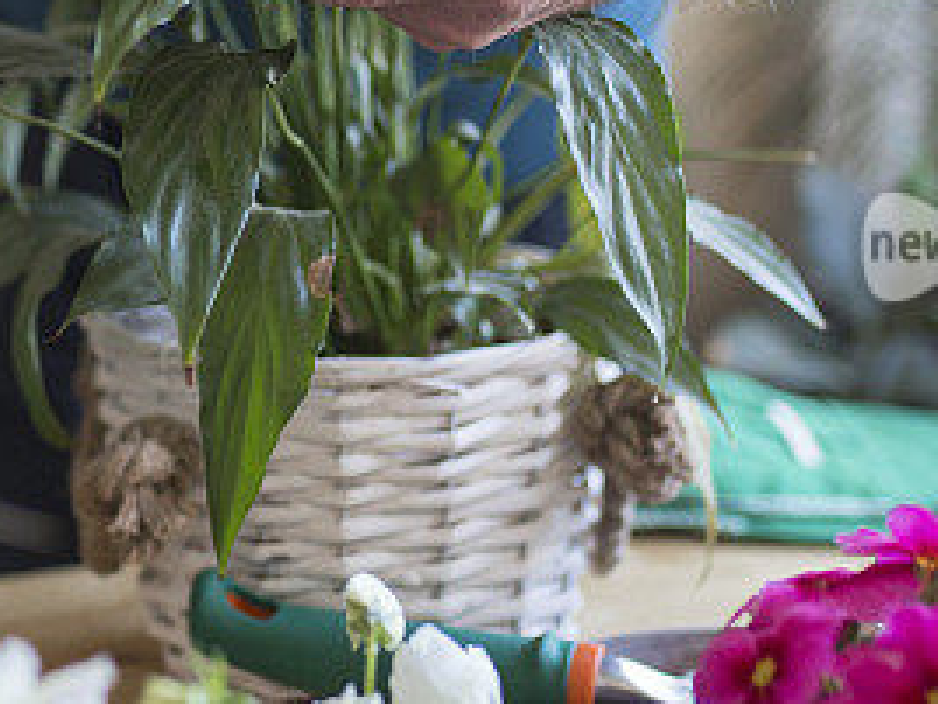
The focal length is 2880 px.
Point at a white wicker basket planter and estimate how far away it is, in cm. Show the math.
Pixel: (386, 481)
Opposite edges: (96, 432), (596, 509)
Apparent size = √((596 − 96)² + (509 − 432)²) = 506 px
Real size ≈ 18.9 cm
Depth = focal length × real size / apparent size = 2880 × 18.9 / 506 = 107.6 cm
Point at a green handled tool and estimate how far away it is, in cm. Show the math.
Pixel: (334, 660)
Opposite edges: (190, 621), (694, 698)
Apparent size = √((694 − 190)² + (698 − 621)²) = 510 px
Real size ≈ 18.1 cm
Depth = focal length × real size / apparent size = 2880 × 18.1 / 510 = 102.2 cm
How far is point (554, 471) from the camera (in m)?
1.100
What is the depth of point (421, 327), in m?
1.088
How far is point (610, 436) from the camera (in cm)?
108.7
